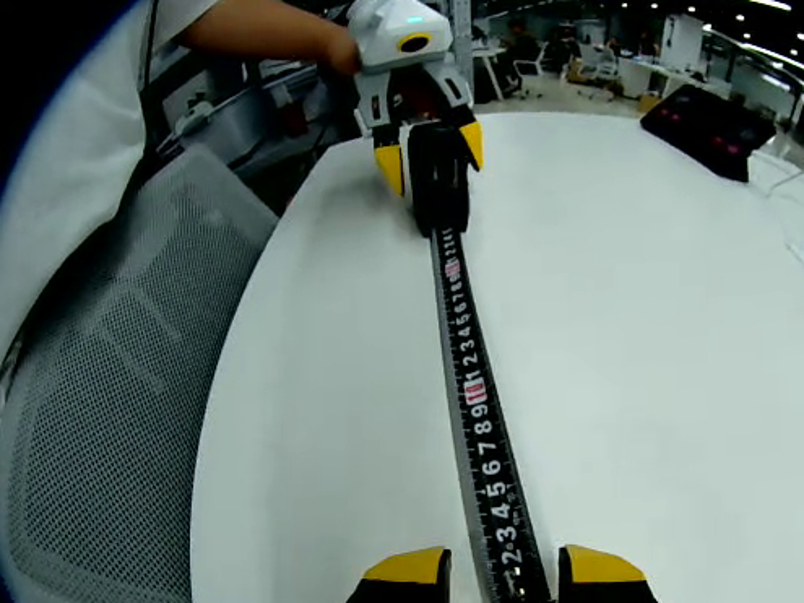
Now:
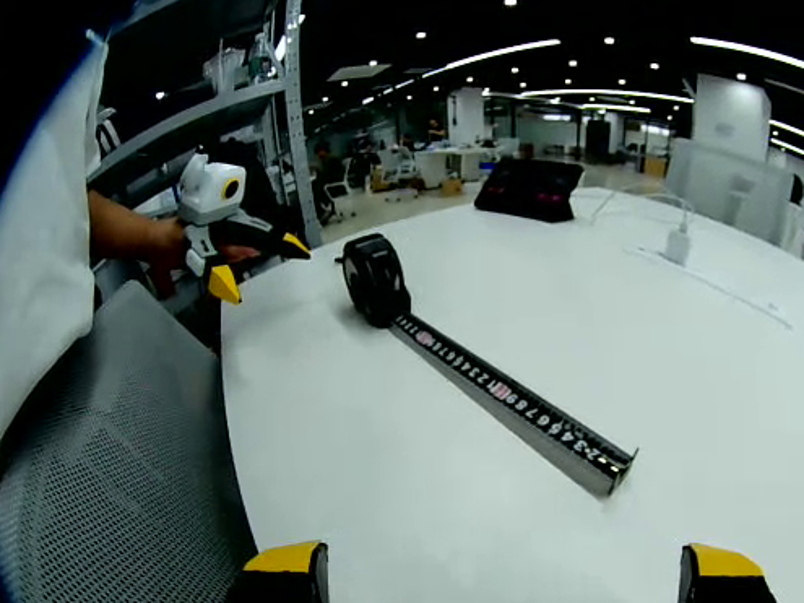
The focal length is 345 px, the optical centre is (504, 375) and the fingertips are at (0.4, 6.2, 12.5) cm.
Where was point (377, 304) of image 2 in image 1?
[428, 207]
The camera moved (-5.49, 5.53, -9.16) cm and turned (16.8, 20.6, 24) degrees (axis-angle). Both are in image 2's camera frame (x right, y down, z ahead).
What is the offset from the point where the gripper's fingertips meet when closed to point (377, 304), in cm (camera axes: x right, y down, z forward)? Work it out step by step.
In image 1: (428, 207)
Lens distortion: significant, but it mostly cancels in the depth
With the camera's turn undone = (428, 207) rotated by (-16.8, -20.6, -24) degrees = (245, 374)
Shift in x = 245 − 377 = -132 px
Pixels from centre = 245 − 504 = -259 px
Depth = (focal length × move right − pixels from centre × move ahead) ÷ shift = (345 × (-5.49) − (-259) × (-9.16)) ÷ (-132) = (-1894.05 − 2372.44) ÷ (-132) = -4266.49 ÷ (-132) = 32.3 cm
Right of the camera ≈ -12.6 cm
Down from the camera ≈ -7.1 cm
Offset = (right, down, depth) − fingertips = (-12.6, -7.1, 32.3) − (0.4, 6.2, 12.5) = (-13.0, -13.3, 19.8) cm
If I closed now, would that point be between the fingertips? no
